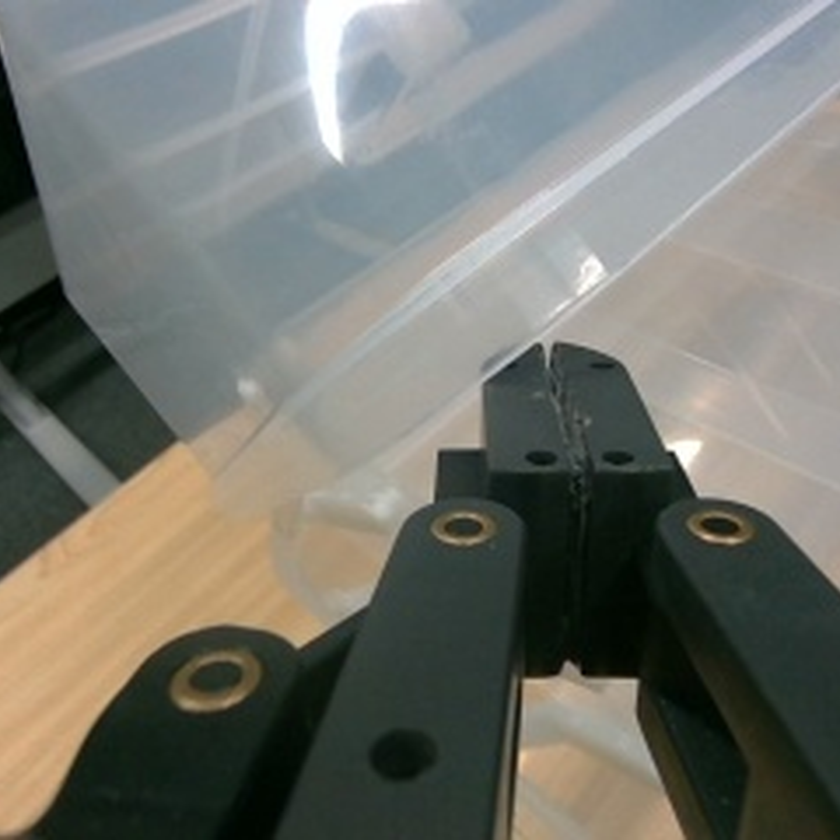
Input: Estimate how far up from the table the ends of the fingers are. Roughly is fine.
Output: The drop is 20 centimeters.
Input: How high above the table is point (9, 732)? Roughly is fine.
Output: It's 0 centimeters up.
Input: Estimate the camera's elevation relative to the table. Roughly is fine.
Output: The camera is at 28 centimeters.
